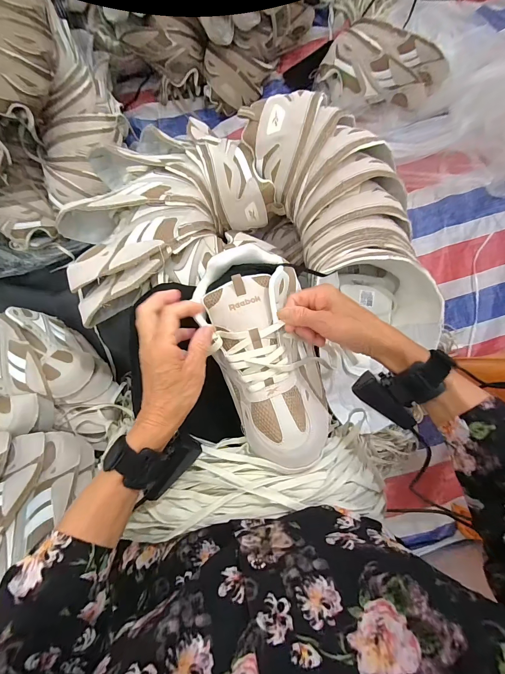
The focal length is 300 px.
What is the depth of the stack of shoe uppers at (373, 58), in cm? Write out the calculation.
Edges: (317, 69), (448, 69)
True size ≈ 29.6 cm
Size in pixels = 448 − 317 = 131 px
Distance = focal length × true size ÷ size in pixels = 300 × 29.6 ÷ 131 = 67.8 cm
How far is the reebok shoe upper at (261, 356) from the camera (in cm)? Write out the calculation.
Edges: (230, 248), (303, 468)
True size ≈ 28.3 cm
Size in pixels = √((303 − 230)² + (468 − 248)²) = 232 px
Distance = focal length × true size ÷ size in pixels = 300 × 28.3 ÷ 232 = 36.6 cm
